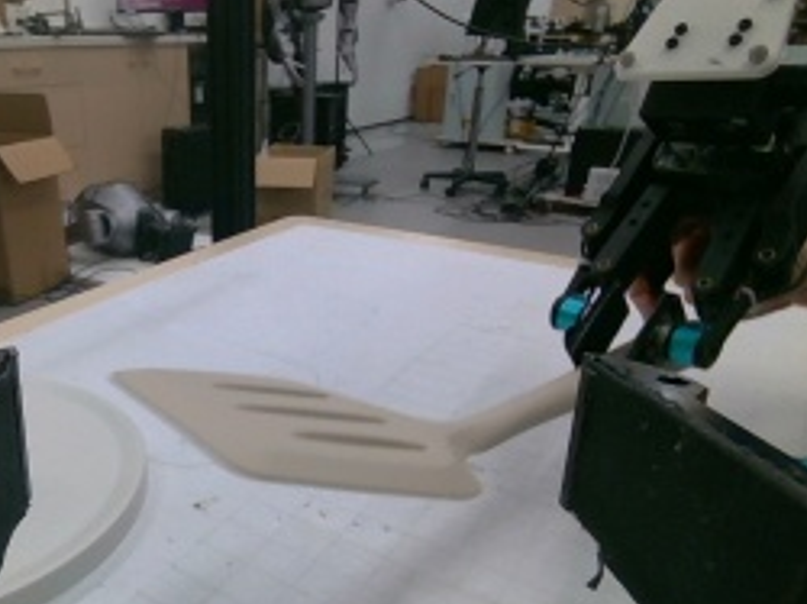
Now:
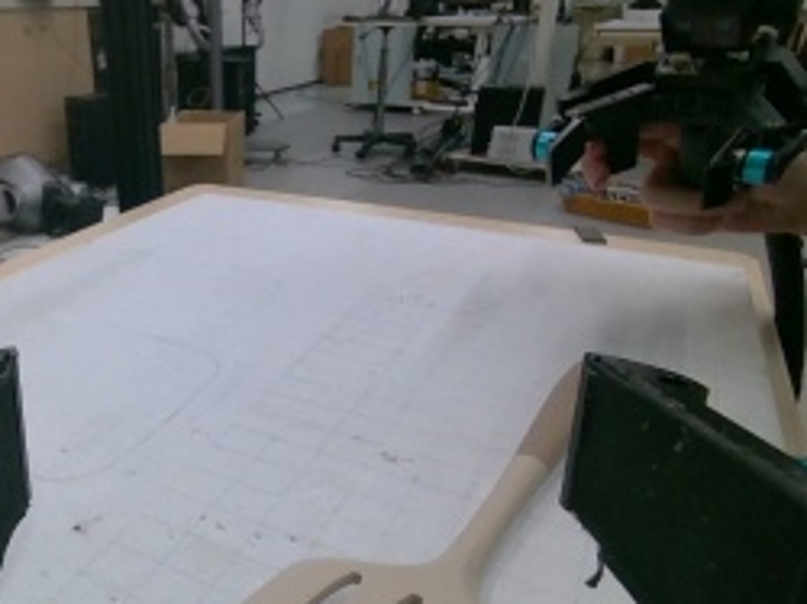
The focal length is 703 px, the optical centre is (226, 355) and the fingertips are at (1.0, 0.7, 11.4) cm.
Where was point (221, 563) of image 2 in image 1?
[323, 543]
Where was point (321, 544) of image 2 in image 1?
[412, 534]
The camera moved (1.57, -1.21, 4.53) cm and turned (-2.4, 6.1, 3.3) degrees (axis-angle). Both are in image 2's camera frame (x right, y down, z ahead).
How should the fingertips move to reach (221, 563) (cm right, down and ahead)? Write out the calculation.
In image 1: (323, 543)
Lens distortion: small
Without the rotation = (323, 543) rotated by (2.4, -6.1, -3.3) degrees = (257, 507)
Shift in y = 507 - 563 = -56 px
Pixels from centre = 507 - 355 = 152 px
Depth = (focal length · move down - pixels from centre · move ahead) / shift = (703 · (-1.21) - 152 · 4.53) / (-56) = (-850.63 - 688.56) / (-56) = -1539.19 / (-56) = 27.5 cm
Right of the camera = (x - centre x) · depth / focal length = (221 - 226) · 27.5 / 703 = -0.2 cm
Down from the camera = (y - centre y) · depth / focal length = (563 - 355) · 27.5 / 703 = 8.1 cm
Offset = (right, down, depth) - fingertips = (-0.2, 8.1, 27.5) - (1.0, 0.7, 11.4) = (-1.2, 7.4, 16.1) cm
Is that point where the fingertips would close? no
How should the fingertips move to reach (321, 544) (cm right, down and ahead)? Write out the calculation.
In image 1: (412, 534)
Lens distortion: small
Without the rotation = (412, 534) rotated by (2.4, -6.1, -3.3) degrees = (341, 491)
Shift in y = 491 - 544 = -53 px
Pixels from centre = 491 - 355 = 136 px
Depth = (focal length · move down - pixels from centre · move ahead) / shift = (703 · (-1.21) - 136 · 4.53) / (-53) = (-850.63 - 616.08) / (-53) = -1466.71 / (-53) = 27.7 cm
Right of the camera = (x - centre x) · depth / focal length = (321 - 226) · 27.7 / 703 = 3.7 cm
Down from the camera = (y - centre y) · depth / focal length = (544 - 355) · 27.7 / 703 = 7.4 cm
Offset = (right, down, depth) - fingertips = (3.7, 7.4, 27.7) - (1.0, 0.7, 11.4) = (2.7, 6.7, 16.3) cm
Is that point where the fingertips would close? no
